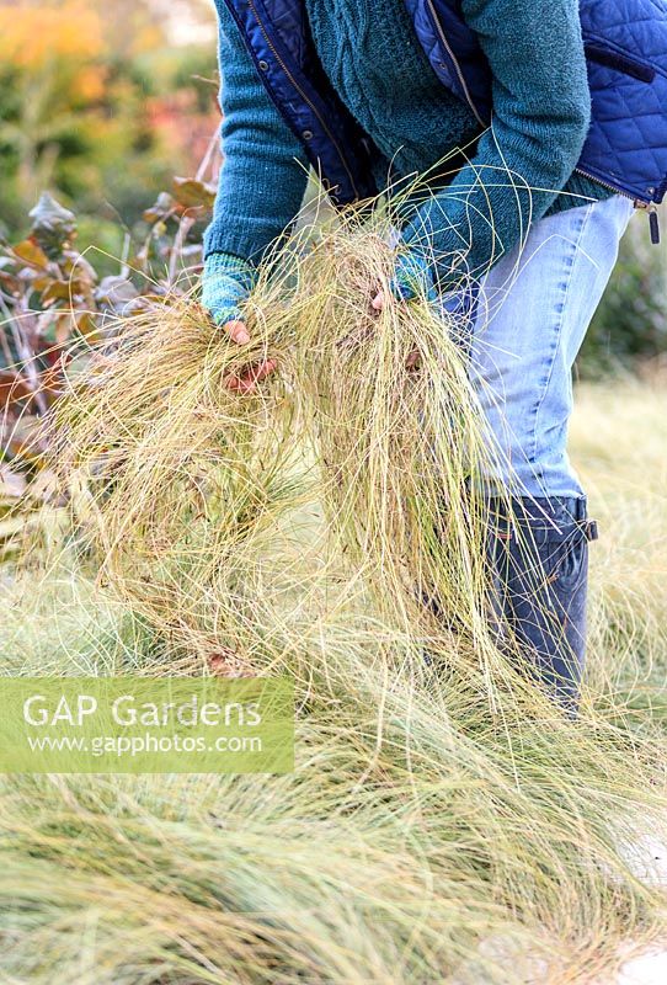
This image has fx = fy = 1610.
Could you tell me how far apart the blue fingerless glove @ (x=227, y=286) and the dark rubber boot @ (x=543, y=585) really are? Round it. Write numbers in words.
Sixty-six centimetres.
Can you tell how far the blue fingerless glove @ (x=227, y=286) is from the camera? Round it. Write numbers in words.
Two hundred forty-five centimetres.
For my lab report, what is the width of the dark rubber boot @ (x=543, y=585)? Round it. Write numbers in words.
Fourteen centimetres.
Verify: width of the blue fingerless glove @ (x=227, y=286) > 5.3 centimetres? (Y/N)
Y.
